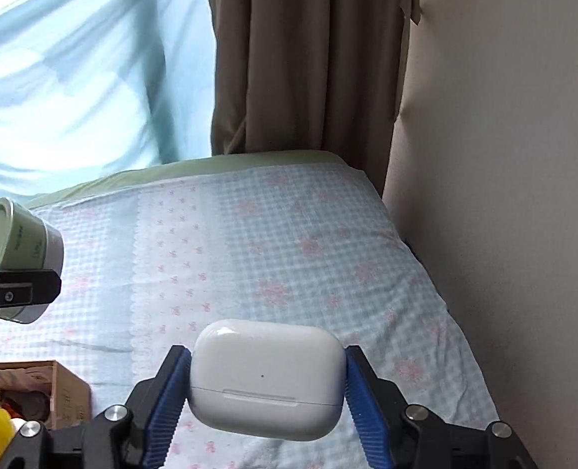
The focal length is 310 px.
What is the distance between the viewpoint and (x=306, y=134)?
83.1cm

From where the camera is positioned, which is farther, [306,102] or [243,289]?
[306,102]

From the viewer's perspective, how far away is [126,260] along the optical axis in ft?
1.68

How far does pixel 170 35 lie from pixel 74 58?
291 millimetres

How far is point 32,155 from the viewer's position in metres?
0.77

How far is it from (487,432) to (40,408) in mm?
480

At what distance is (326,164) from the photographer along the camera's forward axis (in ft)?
2.48

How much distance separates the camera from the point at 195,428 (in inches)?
12.92

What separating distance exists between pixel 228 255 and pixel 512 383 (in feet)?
2.05

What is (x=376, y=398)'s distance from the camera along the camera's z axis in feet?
0.26

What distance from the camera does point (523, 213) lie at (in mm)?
438

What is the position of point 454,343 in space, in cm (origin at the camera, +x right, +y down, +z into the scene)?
(27.4, 16.5, 42.4)

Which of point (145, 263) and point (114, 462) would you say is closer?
point (114, 462)

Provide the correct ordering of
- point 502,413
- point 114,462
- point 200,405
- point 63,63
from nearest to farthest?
1. point 114,462
2. point 200,405
3. point 502,413
4. point 63,63

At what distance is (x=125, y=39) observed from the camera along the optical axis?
64.8cm

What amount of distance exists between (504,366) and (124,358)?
2.320 feet

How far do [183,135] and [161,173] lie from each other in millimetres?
279

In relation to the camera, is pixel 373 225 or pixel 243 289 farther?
pixel 373 225

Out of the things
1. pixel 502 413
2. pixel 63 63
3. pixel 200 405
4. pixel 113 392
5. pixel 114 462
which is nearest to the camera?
pixel 114 462

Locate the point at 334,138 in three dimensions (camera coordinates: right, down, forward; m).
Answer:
(0.135, -0.283, 0.863)

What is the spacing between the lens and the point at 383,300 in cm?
48.4

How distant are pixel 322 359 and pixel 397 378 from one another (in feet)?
1.18

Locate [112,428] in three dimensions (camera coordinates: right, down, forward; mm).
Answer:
(-44, 48, 56)
